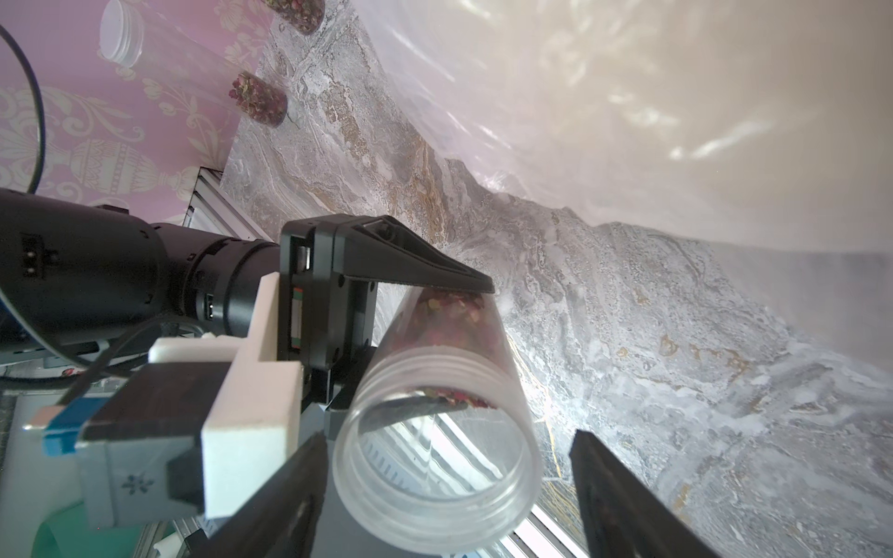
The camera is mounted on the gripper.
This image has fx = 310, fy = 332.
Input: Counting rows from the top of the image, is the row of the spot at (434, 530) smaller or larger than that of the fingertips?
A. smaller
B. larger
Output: B
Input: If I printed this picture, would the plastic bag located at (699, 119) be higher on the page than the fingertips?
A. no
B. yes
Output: B
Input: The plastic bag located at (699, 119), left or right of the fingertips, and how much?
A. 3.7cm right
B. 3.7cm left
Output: A
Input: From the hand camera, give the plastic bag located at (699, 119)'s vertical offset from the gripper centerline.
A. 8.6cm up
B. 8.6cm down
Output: A
